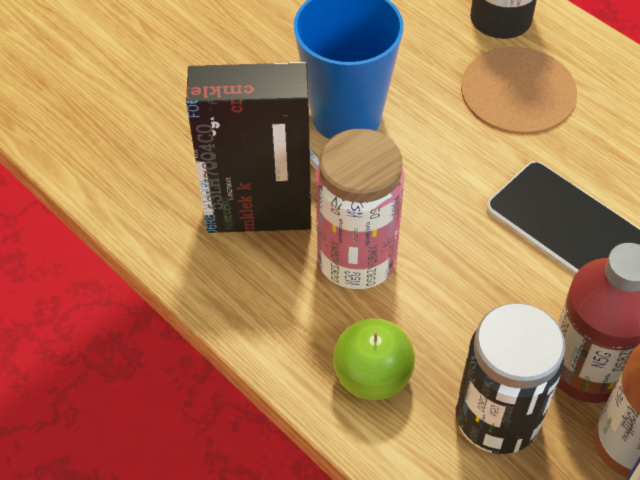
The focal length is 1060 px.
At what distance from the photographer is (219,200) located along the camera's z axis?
0.84m

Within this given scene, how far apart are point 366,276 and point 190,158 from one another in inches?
8.08

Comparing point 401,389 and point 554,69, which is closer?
point 401,389

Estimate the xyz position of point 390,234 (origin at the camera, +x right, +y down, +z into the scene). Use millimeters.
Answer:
(53, -4, 798)

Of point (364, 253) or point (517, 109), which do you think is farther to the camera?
point (517, 109)

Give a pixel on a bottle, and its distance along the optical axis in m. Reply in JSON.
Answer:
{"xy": [600, 324], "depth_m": 0.711}

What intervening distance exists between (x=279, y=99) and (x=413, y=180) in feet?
0.66

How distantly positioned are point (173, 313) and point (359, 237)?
0.17 m

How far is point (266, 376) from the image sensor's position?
80.5cm

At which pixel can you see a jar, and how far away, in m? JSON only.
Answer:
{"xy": [359, 208], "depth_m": 0.757}

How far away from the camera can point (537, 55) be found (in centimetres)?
99.1

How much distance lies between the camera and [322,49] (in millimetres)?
925

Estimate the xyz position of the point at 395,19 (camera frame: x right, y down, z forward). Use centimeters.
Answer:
(6.2, -18.2, 87.6)

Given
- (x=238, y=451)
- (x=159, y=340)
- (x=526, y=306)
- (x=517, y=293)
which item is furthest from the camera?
(x=159, y=340)

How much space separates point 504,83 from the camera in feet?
3.18

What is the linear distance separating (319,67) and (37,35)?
0.32 metres

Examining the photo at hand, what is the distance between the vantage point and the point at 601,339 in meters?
0.72

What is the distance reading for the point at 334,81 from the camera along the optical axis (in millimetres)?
860

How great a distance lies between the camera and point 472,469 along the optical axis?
2.498 feet
